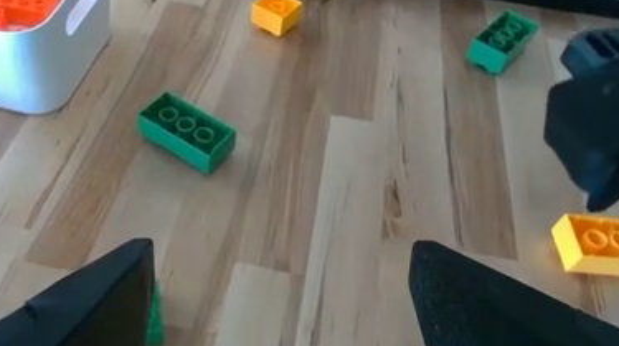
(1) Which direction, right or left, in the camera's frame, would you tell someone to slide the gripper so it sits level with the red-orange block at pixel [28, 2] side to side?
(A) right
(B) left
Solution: (B)
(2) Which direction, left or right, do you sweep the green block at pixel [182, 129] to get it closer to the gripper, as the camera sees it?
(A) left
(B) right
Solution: (B)
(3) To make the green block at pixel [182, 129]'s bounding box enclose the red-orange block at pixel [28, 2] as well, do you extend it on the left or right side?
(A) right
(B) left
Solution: (B)
